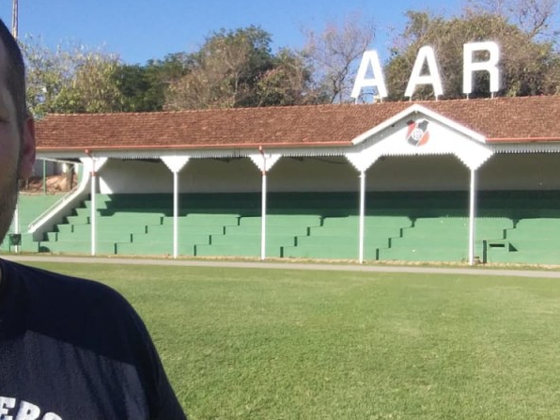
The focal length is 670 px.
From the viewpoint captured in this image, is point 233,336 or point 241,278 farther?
point 241,278

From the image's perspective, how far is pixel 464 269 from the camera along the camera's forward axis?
1861cm

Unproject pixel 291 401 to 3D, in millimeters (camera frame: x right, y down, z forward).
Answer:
(93, 1553, 5395)

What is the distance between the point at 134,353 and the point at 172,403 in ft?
0.57

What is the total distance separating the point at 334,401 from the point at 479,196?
21.7 meters

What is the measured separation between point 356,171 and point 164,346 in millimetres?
20875

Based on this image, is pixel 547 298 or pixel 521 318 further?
pixel 547 298

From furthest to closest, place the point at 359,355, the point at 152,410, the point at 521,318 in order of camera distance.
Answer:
the point at 521,318
the point at 359,355
the point at 152,410

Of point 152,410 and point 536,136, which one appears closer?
point 152,410

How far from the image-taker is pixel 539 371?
665cm

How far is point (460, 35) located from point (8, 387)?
42.7 meters

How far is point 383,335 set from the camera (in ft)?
27.1

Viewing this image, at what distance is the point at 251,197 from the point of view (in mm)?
27978

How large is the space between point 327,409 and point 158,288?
8272 millimetres

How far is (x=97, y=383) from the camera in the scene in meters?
1.38

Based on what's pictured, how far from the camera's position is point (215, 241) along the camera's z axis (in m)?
23.7

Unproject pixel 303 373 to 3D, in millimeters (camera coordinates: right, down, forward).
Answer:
(214, 1543, 6295)

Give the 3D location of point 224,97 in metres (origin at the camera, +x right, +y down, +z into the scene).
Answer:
(-3.85, -7.70, 45.75)

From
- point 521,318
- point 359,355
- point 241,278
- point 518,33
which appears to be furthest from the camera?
point 518,33

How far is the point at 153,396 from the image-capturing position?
1.51 metres

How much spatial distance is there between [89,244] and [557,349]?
20.1m

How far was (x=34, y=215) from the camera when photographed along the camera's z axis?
27.8 metres

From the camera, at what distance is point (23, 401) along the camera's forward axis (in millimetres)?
1252
